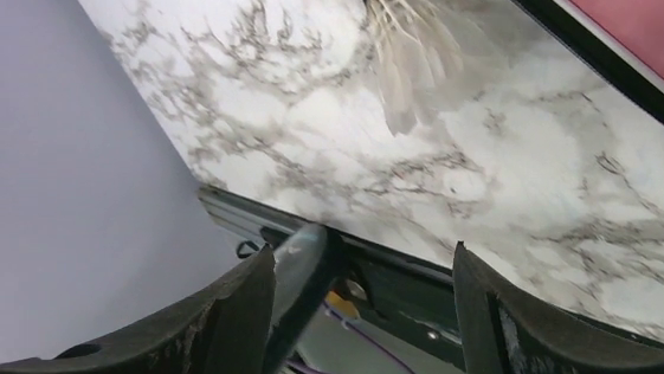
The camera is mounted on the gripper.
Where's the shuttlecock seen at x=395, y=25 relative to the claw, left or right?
Right.
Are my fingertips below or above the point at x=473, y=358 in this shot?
Above.
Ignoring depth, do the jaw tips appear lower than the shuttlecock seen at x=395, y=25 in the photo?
Yes.
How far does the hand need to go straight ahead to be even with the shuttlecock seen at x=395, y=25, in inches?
~4 in.
